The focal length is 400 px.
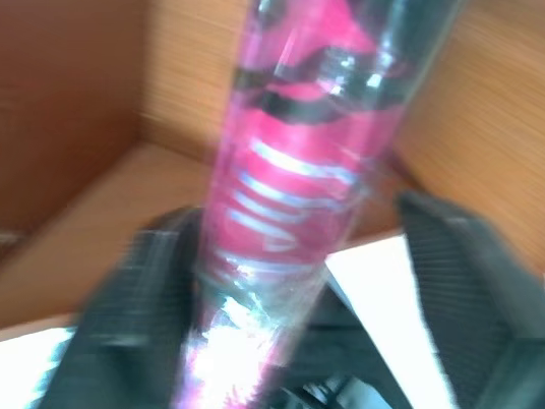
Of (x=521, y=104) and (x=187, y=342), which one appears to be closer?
(x=187, y=342)

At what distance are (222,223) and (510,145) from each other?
0.653 feet

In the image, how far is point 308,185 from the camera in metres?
0.072

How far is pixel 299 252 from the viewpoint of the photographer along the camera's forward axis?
7.8cm

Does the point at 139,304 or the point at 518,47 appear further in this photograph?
the point at 518,47

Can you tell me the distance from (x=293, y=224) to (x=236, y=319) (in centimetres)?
2.5

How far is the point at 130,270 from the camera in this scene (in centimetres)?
6.7

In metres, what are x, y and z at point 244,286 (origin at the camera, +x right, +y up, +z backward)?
(-0.006, -0.016, -0.081)

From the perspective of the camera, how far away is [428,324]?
0.082 meters

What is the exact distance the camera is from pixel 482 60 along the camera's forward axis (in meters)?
0.220

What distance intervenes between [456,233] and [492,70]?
185mm

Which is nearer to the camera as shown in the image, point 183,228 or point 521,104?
point 183,228

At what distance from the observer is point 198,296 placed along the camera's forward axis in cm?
8.3

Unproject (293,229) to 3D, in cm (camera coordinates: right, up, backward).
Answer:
(0.4, -0.5, -7.5)

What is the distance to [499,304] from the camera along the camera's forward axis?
0.061 m

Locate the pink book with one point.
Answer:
[313, 151]

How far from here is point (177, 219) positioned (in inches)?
2.99

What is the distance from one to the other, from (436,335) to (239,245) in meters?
0.042
